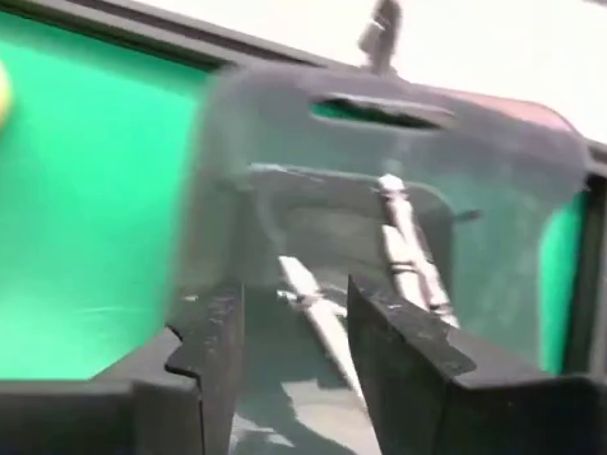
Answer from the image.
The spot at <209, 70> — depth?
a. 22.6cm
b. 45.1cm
a
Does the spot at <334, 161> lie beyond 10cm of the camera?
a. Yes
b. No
a
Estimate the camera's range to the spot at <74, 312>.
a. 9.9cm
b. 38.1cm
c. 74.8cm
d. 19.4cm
d
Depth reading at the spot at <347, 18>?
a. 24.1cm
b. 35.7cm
a
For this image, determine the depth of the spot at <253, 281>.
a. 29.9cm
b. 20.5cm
b
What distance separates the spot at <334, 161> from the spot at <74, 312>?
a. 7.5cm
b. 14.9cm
b
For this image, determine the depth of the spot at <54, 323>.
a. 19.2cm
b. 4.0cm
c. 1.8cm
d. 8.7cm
a
